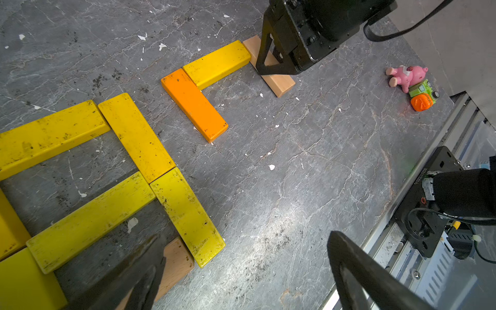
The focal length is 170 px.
Determine the left-right offset of the yellow blocks @ <136, 137> from the fingertips.
left: 0.111m

Give me the in-plane correction for aiming the gripper at the toy pig @ <406, 76>.
right: 0.301m and up: 0.054m

Which direction, up or down in its own view, must the hand go to point right at the yellow blocks @ <136, 137>?
up

Forward distance along the tool axis, fingertips to the yellow blocks @ <136, 137>?
0.097m

